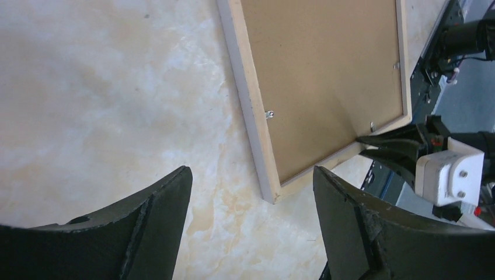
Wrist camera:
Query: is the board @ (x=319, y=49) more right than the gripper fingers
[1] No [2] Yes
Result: 2
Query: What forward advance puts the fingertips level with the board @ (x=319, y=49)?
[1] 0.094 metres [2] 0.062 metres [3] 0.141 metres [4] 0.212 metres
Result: 4
